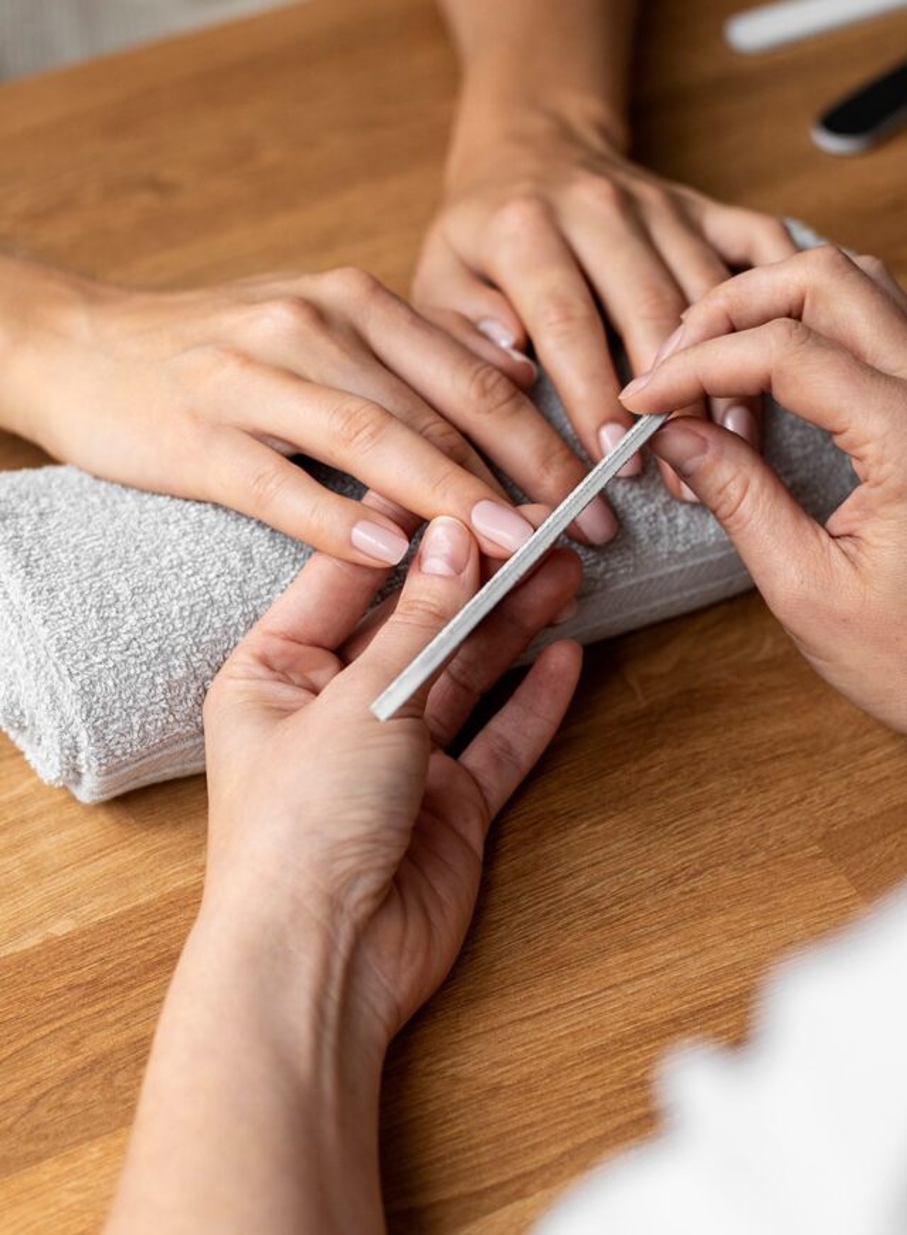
- In this picture, how far from the camera is the nail file located at (513, 570)?
- 583 mm.
